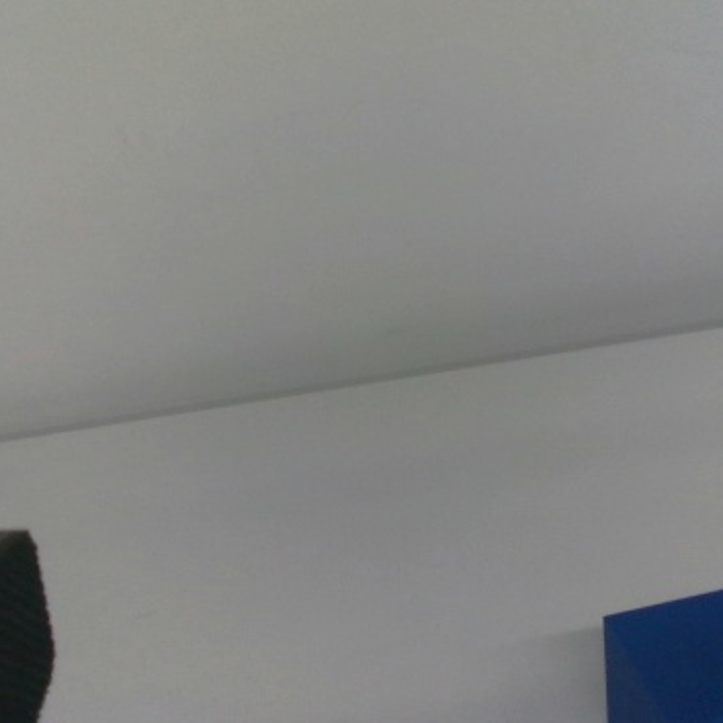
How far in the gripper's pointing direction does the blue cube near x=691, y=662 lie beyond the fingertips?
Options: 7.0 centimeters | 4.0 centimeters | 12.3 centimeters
12.3 centimeters
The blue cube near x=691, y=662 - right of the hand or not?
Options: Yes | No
Yes
